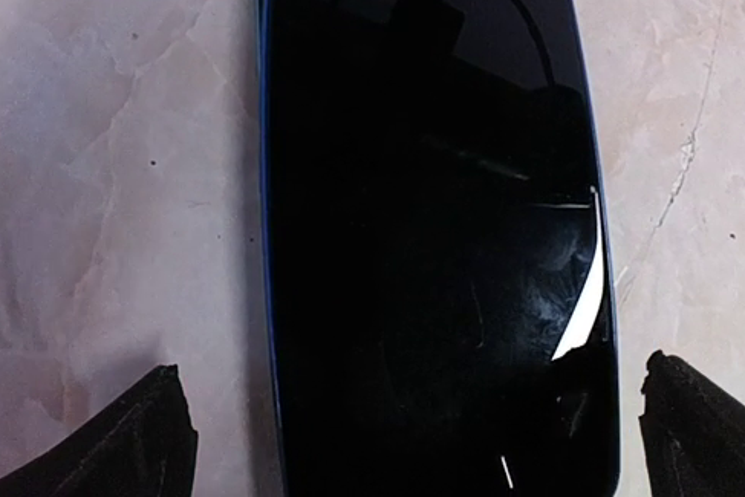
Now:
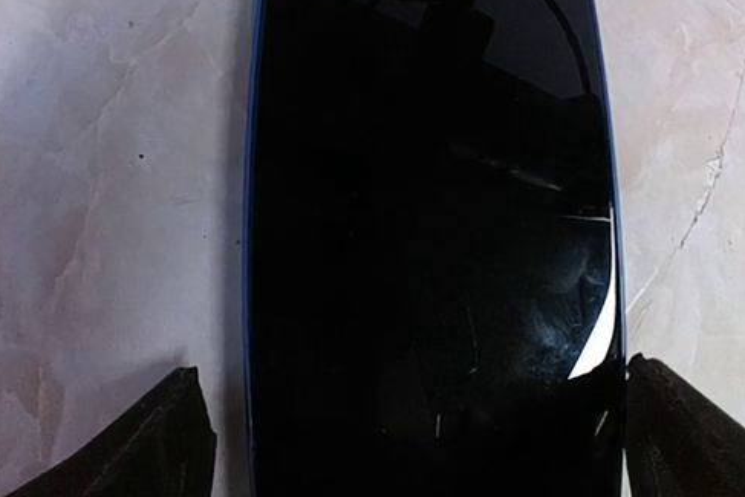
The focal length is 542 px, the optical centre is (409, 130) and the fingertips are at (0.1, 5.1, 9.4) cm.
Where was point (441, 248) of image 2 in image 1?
[443, 236]
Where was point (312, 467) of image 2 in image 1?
[334, 445]
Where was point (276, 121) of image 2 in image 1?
[284, 125]
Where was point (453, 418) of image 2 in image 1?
[465, 391]
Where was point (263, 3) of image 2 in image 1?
[269, 17]
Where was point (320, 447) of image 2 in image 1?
[341, 426]
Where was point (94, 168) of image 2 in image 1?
[106, 177]
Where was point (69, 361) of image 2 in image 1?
[92, 366]
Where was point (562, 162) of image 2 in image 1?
[549, 156]
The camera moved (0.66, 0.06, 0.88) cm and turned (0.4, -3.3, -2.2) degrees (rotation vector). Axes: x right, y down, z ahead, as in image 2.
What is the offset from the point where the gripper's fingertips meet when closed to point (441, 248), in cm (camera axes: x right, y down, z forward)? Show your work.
Match in image 1: (443, 236)
Lens distortion: small
With the camera's turn undone = (443, 236) rotated by (-0.4, 3.3, 2.2) degrees = (470, 242)
Parallax in x = 470 - 441 = 29 px
Pixels from centre = 470 - 409 = 61 px
Depth = (focal length * move right - pixels from centre * move ahead) / parallax = (542 * 0.66 - 61 * 0.88) / 29 = (357.72 - 53.68) / 29 = 304.04 / 29 = 10.5 cm
Right of the camera = (x - centre x) * depth / focal length = (441 - 409) * 10.5 / 542 = 0.6 cm
Down from the camera = (y - centre y) * depth / focal length = (248 - 130) * 10.5 / 542 = 2.3 cm
Offset = (right, down, depth) - fingertips = (0.6, 2.3, 10.5) - (0.1, 5.1, 9.4) = (0.5, -2.8, 1.1) cm
Would the fingertips close on that exact spot? no
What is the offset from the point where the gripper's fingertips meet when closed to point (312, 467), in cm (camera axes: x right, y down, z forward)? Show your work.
Match in image 1: (334, 445)
Lens distortion: too large to triangulate
Estimated depth ~ 8.9 cm
Right of the camera ~ -1.9 cm
Down from the camera ~ 6.5 cm
Offset = (right, down, depth) - fingertips = (-1.9, 6.5, 8.9) - (0.1, 5.1, 9.4) = (-2.0, 1.4, -0.5) cm
Would the fingertips close on that exact spot? maybe
